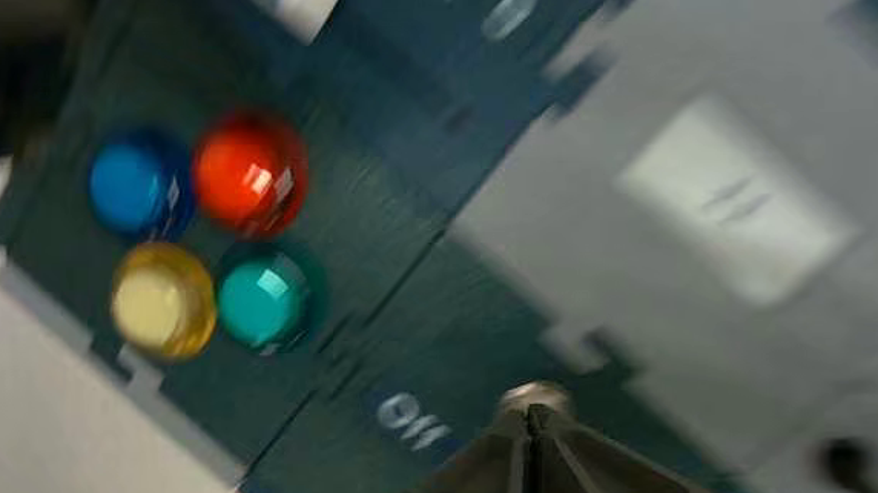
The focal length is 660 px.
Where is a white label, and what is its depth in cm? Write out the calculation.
Pixel: (711, 177)
Edge pixels: (659, 134), (812, 274)
Apparent size = √((812 - 659)² + (274 - 134)²) = 207 px
True size ≈ 4.8 cm
Depth = focal length · true size / apparent size = 660 · 4.8 / 207 = 15.3 cm
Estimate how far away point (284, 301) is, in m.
0.171
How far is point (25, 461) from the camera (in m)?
0.321
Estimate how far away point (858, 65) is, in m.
0.139
